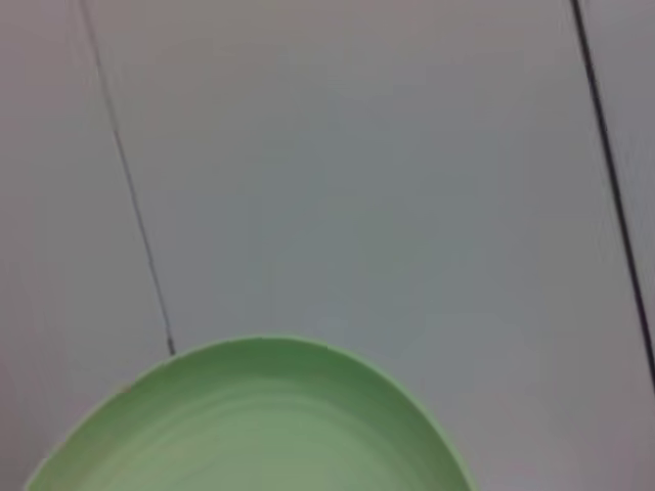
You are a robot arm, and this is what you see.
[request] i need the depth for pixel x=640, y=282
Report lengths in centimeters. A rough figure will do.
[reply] 36 cm
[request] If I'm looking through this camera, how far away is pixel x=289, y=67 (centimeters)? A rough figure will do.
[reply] 43 cm
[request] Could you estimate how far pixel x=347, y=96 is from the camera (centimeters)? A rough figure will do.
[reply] 42 cm
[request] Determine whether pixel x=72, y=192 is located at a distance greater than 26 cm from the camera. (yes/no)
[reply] yes
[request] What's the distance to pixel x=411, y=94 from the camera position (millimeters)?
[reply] 396 mm
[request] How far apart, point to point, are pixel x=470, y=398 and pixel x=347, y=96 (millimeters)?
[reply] 218 mm
